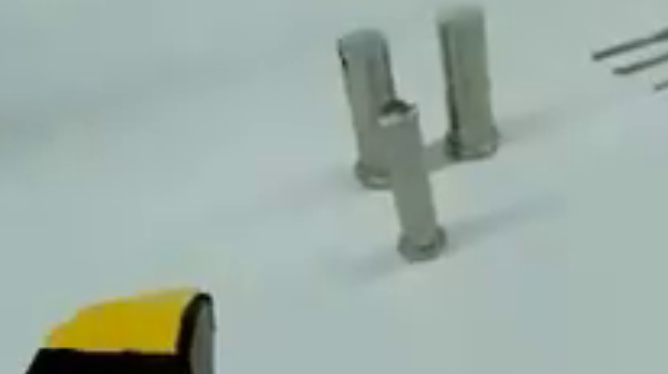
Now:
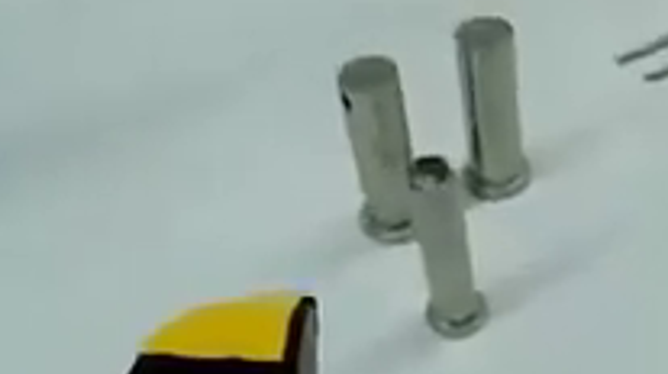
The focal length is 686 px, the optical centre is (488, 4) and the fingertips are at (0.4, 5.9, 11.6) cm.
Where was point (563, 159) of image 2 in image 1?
[530, 131]
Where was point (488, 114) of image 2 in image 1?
[464, 88]
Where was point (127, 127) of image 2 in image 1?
[160, 96]
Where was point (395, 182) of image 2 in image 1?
[380, 134]
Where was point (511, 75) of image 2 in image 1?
[483, 55]
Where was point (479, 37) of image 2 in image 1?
[455, 20]
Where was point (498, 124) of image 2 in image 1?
[472, 97]
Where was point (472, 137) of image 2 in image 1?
[451, 107]
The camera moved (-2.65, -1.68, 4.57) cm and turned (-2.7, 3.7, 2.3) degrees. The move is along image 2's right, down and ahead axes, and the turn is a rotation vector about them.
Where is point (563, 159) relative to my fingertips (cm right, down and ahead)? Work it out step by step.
Match in image 1: (530, 131)
Lens distortion: small
With the camera's turn undone = (530, 131) rotated by (2.7, -3.7, -2.3) degrees = (490, 97)
Parallax in x = 490 - 563 = -73 px
Pixels from centre = 490 - 488 = 2 px
Depth = (focal length * move right - pixels from centre * move ahead) / parallax = (686 * (-2.65) - 2 * 4.57) / (-73) = (-1817.9 - 9.14) / (-73) = -1827.04 / (-73) = 25.0 cm
Right of the camera = (x - centre x) * depth / focal length = (563 - 488) * 25.0 / 686 = 2.7 cm
Down from the camera = (y - centre y) * depth / focal length = (159 - 4) * 25.0 / 686 = 5.6 cm
Offset = (right, down, depth) - fingertips = (2.7, 5.6, 25.0) - (0.4, 5.9, 11.6) = (2.3, -0.3, 13.4) cm
Is that point where the fingertips would close? no
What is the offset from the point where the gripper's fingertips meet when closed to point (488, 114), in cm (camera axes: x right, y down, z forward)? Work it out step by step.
Match in image 1: (464, 88)
Lens distortion: small
With the camera's turn undone = (464, 88) rotated by (2.7, -3.7, -2.3) degrees = (422, 57)
Parallax in x = 422 - 488 = -66 px
Pixels from centre = 422 - 488 = -66 px
Depth = (focal length * move right - pixels from centre * move ahead) / parallax = (686 * (-2.65) - (-66) * 4.57) / (-66) = (-1817.9 - (-301.62)) / (-66) = -1516.28 / (-66) = 23.0 cm
Right of the camera = (x - centre x) * depth / focal length = (488 - 488) * 23.0 / 686 = 0.0 cm
Down from the camera = (y - centre y) * depth / focal length = (114 - 4) * 23.0 / 686 = 3.7 cm
Offset = (right, down, depth) - fingertips = (0.0, 3.7, 23.0) - (0.4, 5.9, 11.6) = (-0.4, -2.2, 11.4) cm
Is that point where the fingertips would close? no
